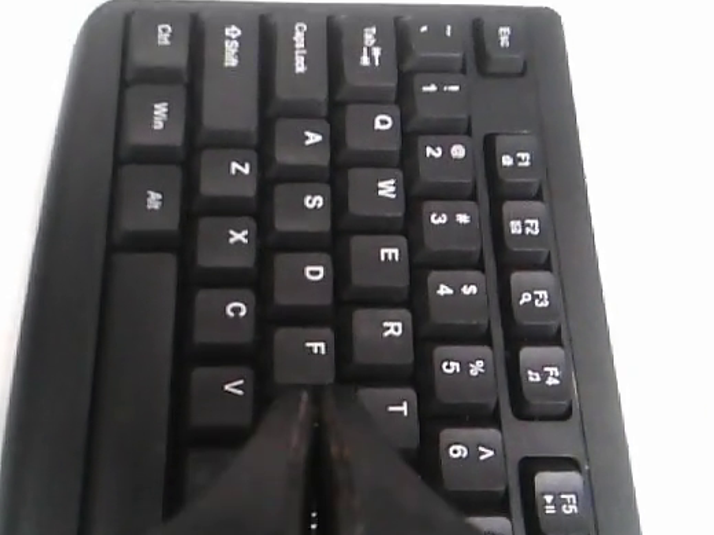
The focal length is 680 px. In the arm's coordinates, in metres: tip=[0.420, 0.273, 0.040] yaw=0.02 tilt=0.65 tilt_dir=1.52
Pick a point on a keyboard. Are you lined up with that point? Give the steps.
Keyboard: pixel (312, 193)
Going straight down, the gripper lands at: (302, 475)
Gap right in the picture ≈ 0.001 m
Gap up in the picture ≈ 0.069 m
Picture right, in the arm's axes = (cos(yaw), sin(yaw)) = (cos(0.02), sin(0.02)) = (1.000, 0.020)
Picture up, in the arm's axes = (-sin(yaw), cos(yaw)) = (-0.020, 1.000)
Move = gap right × picture right + gap up × picture up = 0.001 × (1.000, 0.020) + 0.069 × (-0.020, 1.000) = (0.000, 0.069) m
Target = tip + move = (0.420, 0.273) + (0.000, 0.069) = (0.420, 0.342) m
Distance to move = √(0.000² + 0.069²) = 0.069 m
Lined up (within 0.02 m)? 0.069 ≥ 0.02, so no
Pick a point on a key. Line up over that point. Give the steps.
Key: pixel (147, 190)
Going straight down, the gripper lands at: (302, 475)
Gap right in the picture ≈ -0.041 m
Gap up in the picture ≈ 0.069 m
Picture right, in the arm's axes = (cos(yaw), sin(yaw)) = (cos(0.02), sin(0.02)) = (1.000, 0.020)
Picture up, in the arm's axes = (-sin(yaw), cos(yaw)) = (-0.020, 1.000)
Move = gap right × picture right + gap up × picture up = -0.041 × (1.000, 0.020) + 0.069 × (-0.020, 1.000) = (-0.042, 0.068) m
Target = tip + move = (0.420, 0.273) + (-0.042, 0.068) = (0.378, 0.341) m
Distance to move = √((-0.042)² + 0.068²) = 0.080 m
Lined up before the move (within 0.02 m)? 0.080 ≥ 0.02, so no
